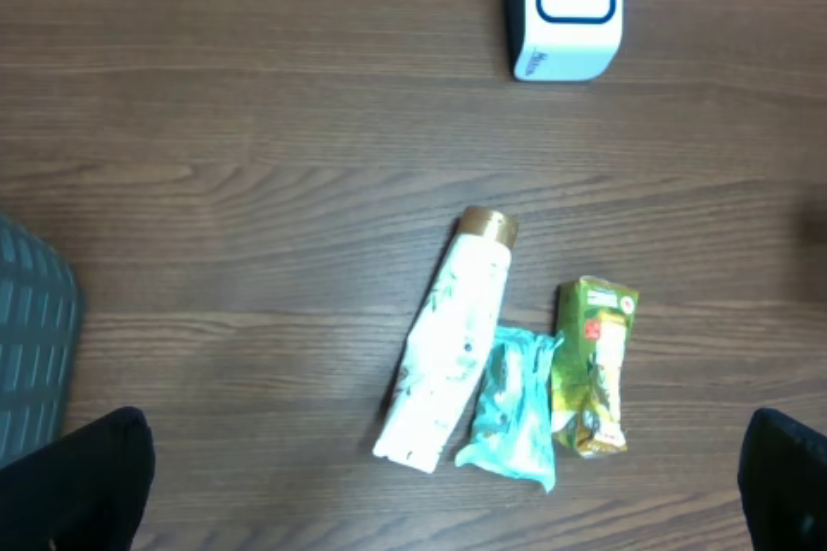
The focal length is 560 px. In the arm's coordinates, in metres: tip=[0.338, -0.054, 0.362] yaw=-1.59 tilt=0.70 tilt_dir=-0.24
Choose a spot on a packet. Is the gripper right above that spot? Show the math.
Packet: at (596, 309)
Where the gripper would land: (354, 384)
Gap right in the image ≈ 0.186 m
Gap up in the image ≈ 0.060 m
Image right, in the arm's axes = (cos(yaw), sin(yaw)) = (cos(-1.59), sin(-1.59)) = (-0.019, -1.000)
Image up, in the arm's axes = (-sin(yaw), cos(yaw)) = (1.000, -0.019)
Move = gap right · image right + gap up · image up = 0.186 · (-0.019, -1.000) + 0.060 · (1.000, -0.019) = (0.056, -0.187) m
Target = tip + move = (0.338, -0.054) + (0.056, -0.187) = (0.394, -0.241) m
Distance to move = √(0.056² + (-0.187)²) = 0.195 m
Lined up (within 0.02 m)? 0.195 ≥ 0.02, so no
